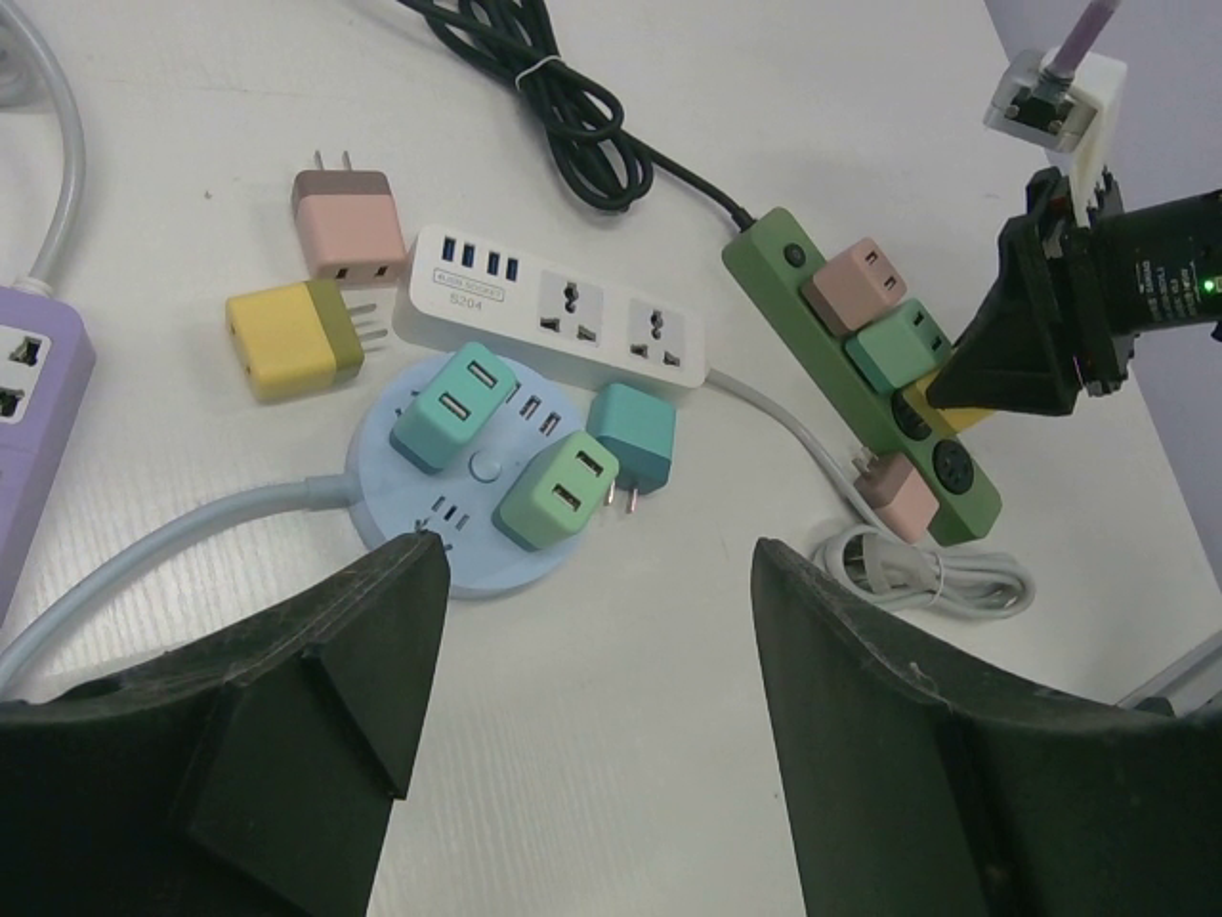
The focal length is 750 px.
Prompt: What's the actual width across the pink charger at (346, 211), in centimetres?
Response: ~4.4 centimetres

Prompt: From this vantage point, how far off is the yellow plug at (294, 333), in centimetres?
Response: ~30.3 centimetres

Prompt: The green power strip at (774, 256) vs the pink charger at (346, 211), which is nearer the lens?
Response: The pink charger

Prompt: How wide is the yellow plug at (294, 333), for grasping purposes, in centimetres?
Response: ~4.6 centimetres

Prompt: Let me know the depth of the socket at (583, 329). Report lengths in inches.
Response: ~14.4 inches

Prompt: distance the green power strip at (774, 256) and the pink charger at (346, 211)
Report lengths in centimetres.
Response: ~24.5 centimetres

